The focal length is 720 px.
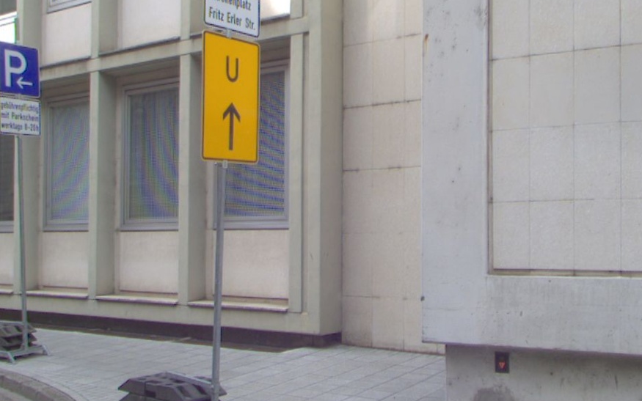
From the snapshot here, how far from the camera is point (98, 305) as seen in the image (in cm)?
1127

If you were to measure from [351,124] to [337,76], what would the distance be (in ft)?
2.06

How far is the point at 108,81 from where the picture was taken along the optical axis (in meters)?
11.6

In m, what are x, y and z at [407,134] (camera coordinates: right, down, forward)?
(1.09, -0.79, 9.10)

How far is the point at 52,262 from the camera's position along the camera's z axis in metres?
12.4

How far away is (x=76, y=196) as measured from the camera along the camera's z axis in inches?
479

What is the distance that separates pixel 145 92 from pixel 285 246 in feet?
11.7

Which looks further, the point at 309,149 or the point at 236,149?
the point at 309,149

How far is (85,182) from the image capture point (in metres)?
12.2

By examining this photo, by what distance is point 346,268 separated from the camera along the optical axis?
374 inches

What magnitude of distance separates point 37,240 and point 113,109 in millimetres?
2824

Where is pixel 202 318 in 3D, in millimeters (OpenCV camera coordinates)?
(-1681, 1610, 10109)

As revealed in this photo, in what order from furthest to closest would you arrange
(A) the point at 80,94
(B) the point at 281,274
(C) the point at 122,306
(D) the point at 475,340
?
1. (A) the point at 80,94
2. (C) the point at 122,306
3. (B) the point at 281,274
4. (D) the point at 475,340

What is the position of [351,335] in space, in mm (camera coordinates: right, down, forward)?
(390, 1702, 9372)

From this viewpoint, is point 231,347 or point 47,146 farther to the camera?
point 47,146

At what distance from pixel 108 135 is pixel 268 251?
357 centimetres

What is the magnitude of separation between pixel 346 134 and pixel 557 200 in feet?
15.6

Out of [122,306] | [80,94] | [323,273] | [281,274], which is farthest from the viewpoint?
[80,94]

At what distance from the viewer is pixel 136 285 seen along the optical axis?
37.1 ft

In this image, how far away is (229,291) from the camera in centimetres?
1028

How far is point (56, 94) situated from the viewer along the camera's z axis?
1261 cm

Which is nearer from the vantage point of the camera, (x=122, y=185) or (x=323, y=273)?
(x=323, y=273)

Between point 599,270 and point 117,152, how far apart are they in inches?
339
